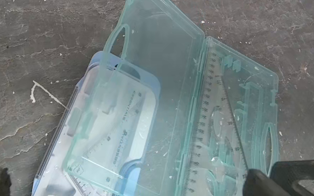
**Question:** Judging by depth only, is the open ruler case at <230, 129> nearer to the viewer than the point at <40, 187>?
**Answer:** No

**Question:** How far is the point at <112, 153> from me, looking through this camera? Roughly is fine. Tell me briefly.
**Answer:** Close to 28 cm.

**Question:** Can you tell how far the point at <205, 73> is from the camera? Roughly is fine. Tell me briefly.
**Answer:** About 39 cm.

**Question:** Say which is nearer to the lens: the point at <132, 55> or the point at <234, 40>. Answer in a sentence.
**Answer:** The point at <132, 55> is the nearer one.

